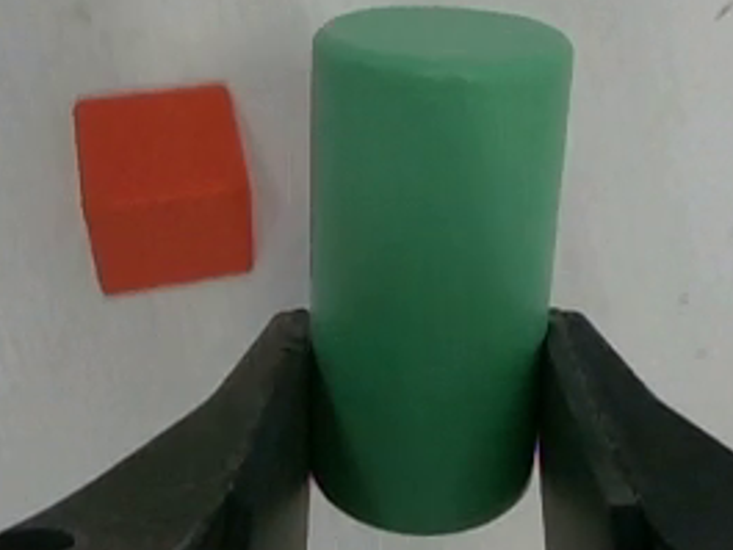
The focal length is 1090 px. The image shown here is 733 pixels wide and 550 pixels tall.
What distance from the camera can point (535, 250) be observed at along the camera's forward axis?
0.125m

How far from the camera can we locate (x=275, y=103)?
0.730 feet

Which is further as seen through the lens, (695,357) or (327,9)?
(695,357)

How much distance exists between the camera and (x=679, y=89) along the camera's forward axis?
0.763 ft

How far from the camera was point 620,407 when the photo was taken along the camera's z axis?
103mm

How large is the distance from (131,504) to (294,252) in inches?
5.77

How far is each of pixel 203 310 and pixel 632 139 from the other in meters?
0.099

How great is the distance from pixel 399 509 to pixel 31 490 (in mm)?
116

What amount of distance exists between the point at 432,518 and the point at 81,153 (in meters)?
0.108

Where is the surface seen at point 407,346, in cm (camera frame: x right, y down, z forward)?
(0.5, 0.8, 12.4)

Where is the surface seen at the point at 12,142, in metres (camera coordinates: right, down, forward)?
(-0.069, -0.026, 0.216)

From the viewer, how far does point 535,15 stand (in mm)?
225

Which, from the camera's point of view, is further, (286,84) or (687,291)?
(687,291)

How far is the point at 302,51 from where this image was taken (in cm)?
22.1

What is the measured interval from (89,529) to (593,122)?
0.570 feet

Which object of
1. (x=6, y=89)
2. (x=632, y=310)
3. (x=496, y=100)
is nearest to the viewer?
(x=496, y=100)

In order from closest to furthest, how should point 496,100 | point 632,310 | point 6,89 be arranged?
point 496,100 → point 6,89 → point 632,310

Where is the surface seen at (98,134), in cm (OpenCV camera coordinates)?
(-5.1, -2.7, 20.9)

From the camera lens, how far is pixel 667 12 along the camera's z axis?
22.7 cm

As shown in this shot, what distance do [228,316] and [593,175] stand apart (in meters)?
0.084

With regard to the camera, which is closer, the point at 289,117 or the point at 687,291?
the point at 289,117

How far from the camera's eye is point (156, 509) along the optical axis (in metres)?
0.084

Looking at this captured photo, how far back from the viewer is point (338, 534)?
23.9 cm
